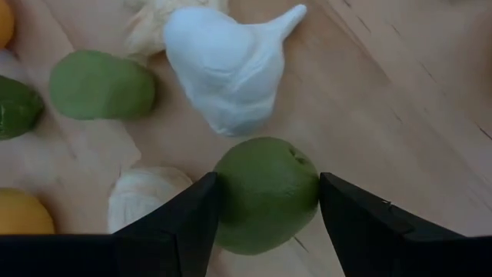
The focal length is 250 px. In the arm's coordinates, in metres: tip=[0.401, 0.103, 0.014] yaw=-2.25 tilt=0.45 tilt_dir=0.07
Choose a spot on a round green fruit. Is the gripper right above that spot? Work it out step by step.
Round green fruit: pixel (267, 193)
Where the gripper would land: (272, 182)
Gap right in the picture ≈ 0.001 m
Gap up in the picture ≈ 0.000 m
Picture right, in the arm's axes = (cos(yaw), sin(yaw)) = (cos(-2.25), sin(-2.25)) = (-0.628, -0.778)
Picture up, in the arm's axes = (-sin(yaw), cos(yaw)) = (0.778, -0.628)
Move = gap right · picture right + gap up · picture up = 0.001 · (-0.628, -0.778) + 0.000 · (0.778, -0.628) = (-0.001, -0.001) m
Target = tip + move = (0.401, 0.103) + (-0.001, -0.001) = (0.400, 0.102) m
Distance to move = √((-0.001)² + (-0.001)²) = 0.001 m
Lined up (within 0.02 m)? 0.001 < 0.02, so yes
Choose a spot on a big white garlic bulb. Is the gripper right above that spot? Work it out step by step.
Big white garlic bulb: pixel (227, 65)
Where the gripper would land: (272, 182)
Gap right in the picture ≈ -0.013 m
Gap up in the picture ≈ 0.047 m
Picture right, in the arm's axes = (cos(yaw), sin(yaw)) = (cos(-2.25), sin(-2.25)) = (-0.628, -0.778)
Picture up, in the arm's axes = (-sin(yaw), cos(yaw)) = (0.778, -0.628)
Move = gap right · picture right + gap up · picture up = -0.013 · (-0.628, -0.778) + 0.047 · (0.778, -0.628) = (0.045, -0.019) m
Target = tip + move = (0.401, 0.103) + (0.045, -0.019) = (0.446, 0.084) m
Distance to move = √(0.045² + (-0.019)²) = 0.049 m
Lined up (within 0.02 m)? 0.049 ≥ 0.02, so no
